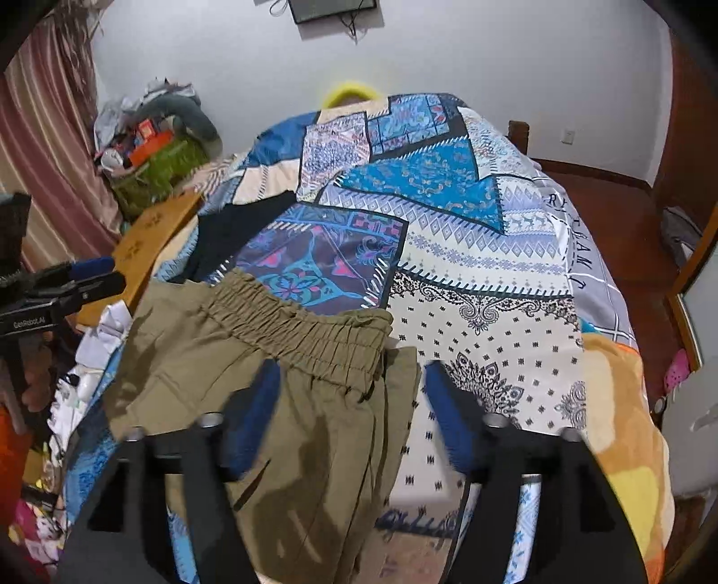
1. Identify whichever of the spot at pixel x=447, y=131 and the spot at pixel x=239, y=335 lies farther from the camera.
The spot at pixel x=447, y=131 is further.
2. What is the distance between the spot at pixel x=326, y=177 and the spot at pixel x=447, y=77, measured point to point?
~108.8 cm
3. Which one is farther, camera-wise: the spot at pixel x=447, y=77 or the spot at pixel x=326, y=177?
The spot at pixel x=447, y=77 is deeper.
4. Say the depth of the spot at pixel x=256, y=292.
I'd estimate 22.9 cm.
5. Which of the spot at pixel x=192, y=298 or the spot at pixel x=299, y=465 is the shorter distance from the camera?
That would be the spot at pixel x=299, y=465.
